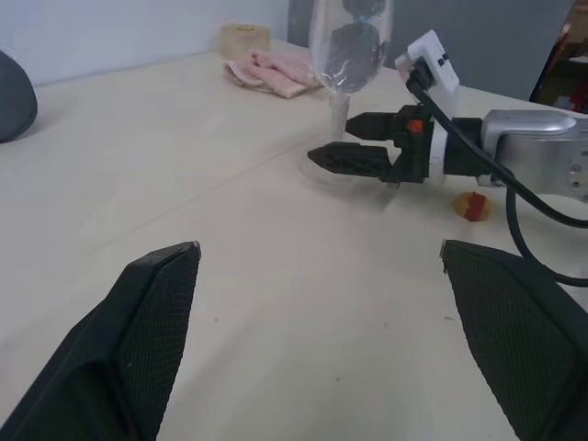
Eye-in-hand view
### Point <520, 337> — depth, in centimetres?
7.0 centimetres

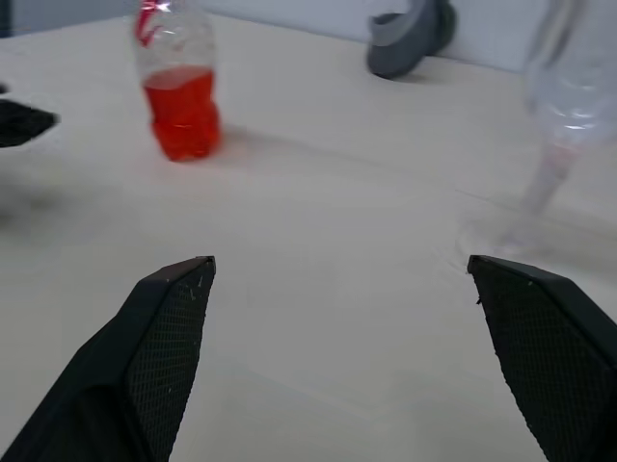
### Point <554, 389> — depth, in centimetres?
6.8 centimetres

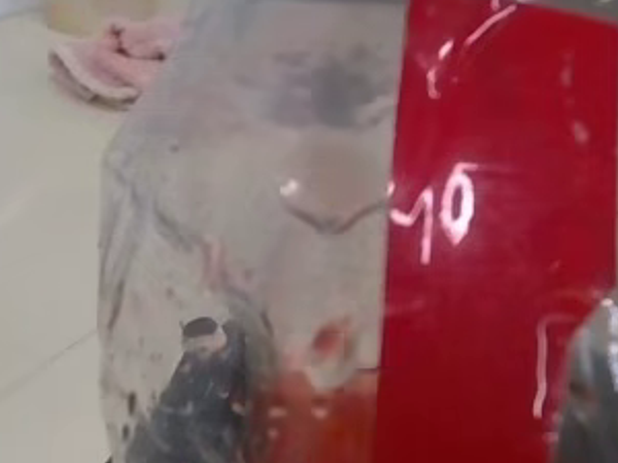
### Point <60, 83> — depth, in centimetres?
58.3 centimetres

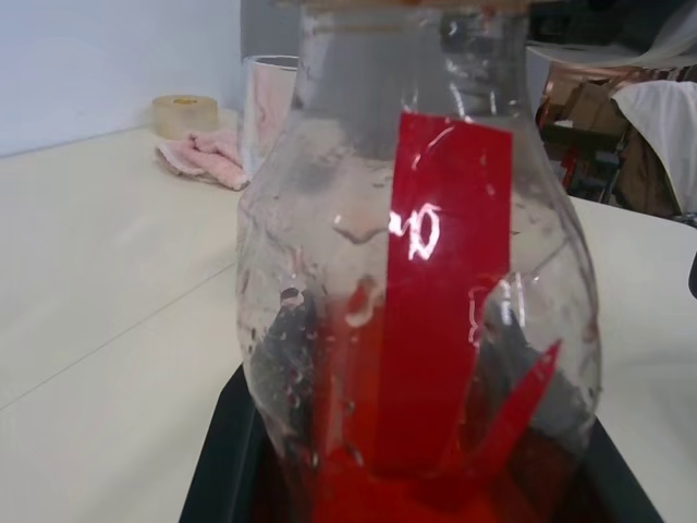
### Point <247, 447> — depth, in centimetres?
6.2 centimetres

